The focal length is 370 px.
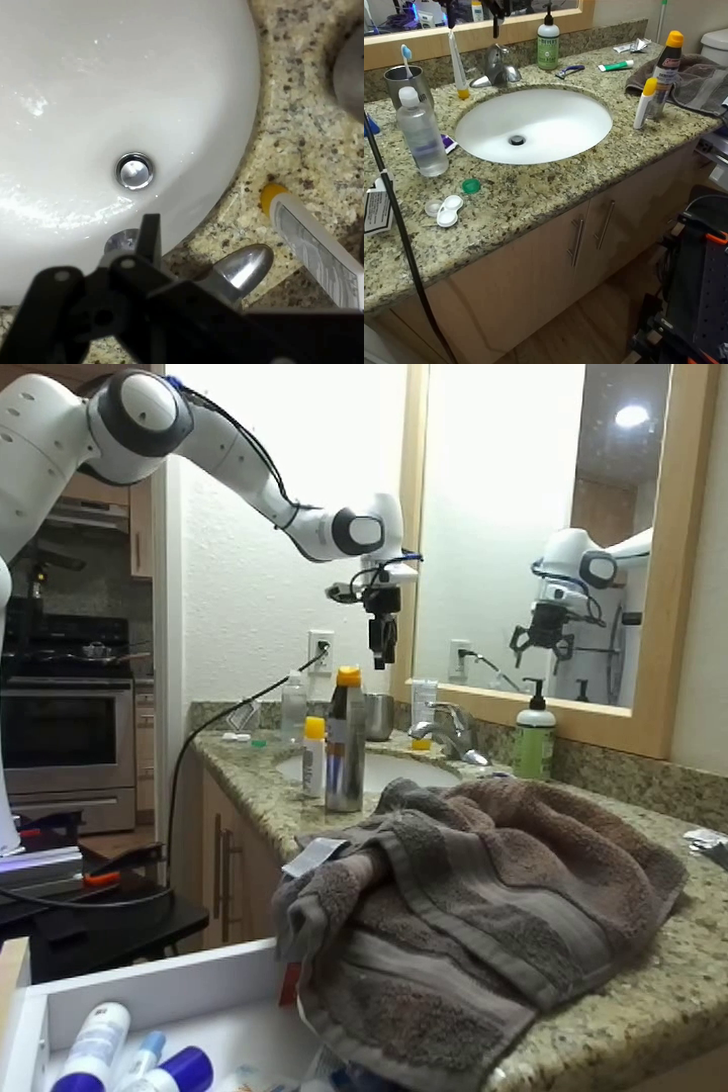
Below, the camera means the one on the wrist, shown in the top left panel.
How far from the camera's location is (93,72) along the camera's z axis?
0.300m

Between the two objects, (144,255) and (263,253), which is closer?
(144,255)

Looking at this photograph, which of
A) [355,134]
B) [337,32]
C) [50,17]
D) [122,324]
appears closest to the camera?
[122,324]

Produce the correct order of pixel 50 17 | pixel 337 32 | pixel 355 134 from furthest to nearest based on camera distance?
pixel 355 134 > pixel 337 32 > pixel 50 17

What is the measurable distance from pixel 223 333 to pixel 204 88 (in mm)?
267

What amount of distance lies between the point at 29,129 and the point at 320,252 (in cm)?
24.9

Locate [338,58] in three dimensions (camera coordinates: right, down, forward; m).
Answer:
(0.130, -0.102, 0.303)

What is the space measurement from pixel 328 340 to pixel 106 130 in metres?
0.271

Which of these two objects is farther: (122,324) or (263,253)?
(263,253)

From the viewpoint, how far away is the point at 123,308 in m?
0.115

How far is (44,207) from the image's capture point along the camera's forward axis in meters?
0.352

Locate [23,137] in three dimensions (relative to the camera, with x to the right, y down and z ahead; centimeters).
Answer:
(-13.3, -3.7, 31.6)

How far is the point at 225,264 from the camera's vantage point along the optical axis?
0.377 meters

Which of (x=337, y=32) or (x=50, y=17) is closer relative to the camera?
(x=50, y=17)

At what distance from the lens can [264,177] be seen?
355 mm

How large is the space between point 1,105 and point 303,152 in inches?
10.47

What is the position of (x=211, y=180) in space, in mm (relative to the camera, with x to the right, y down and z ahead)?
(29, -2, 359)

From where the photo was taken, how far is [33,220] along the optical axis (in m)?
0.356

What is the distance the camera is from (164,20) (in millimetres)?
289

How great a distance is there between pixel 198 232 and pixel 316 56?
195mm

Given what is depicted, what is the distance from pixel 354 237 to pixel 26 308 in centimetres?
37.0

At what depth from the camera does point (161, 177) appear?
353 mm

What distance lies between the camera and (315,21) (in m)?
0.306
